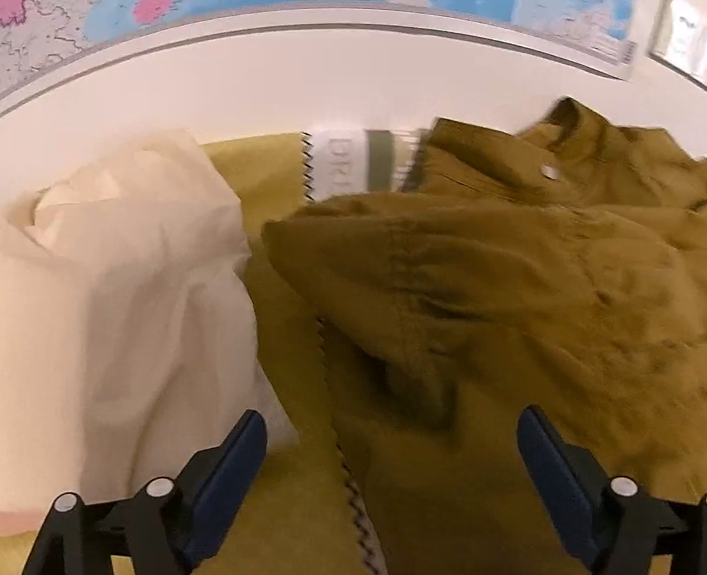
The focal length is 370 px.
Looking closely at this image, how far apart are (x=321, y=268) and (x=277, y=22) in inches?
8.02

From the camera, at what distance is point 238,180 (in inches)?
12.05

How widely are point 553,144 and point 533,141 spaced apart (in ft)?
0.07

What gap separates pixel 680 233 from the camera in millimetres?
232

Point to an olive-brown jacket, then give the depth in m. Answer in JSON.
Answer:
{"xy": [555, 285], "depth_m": 0.180}

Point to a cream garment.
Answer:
[73, 310]

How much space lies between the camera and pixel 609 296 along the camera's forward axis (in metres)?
0.18

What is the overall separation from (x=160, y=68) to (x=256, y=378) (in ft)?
0.85

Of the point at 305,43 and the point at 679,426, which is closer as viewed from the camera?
the point at 679,426

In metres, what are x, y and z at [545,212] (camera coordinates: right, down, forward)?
(0.117, -0.048, 0.202)

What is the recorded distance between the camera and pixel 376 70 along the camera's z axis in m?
0.28

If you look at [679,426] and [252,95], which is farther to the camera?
[252,95]

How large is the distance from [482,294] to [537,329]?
3.4 centimetres

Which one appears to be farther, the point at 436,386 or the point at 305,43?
the point at 305,43

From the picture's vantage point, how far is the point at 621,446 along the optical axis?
0.462ft

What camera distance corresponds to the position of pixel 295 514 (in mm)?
159

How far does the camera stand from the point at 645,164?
25.4 cm

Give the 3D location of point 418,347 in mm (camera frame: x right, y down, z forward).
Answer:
(31, 28, 171)

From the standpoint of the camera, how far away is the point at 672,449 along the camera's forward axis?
0.427 feet
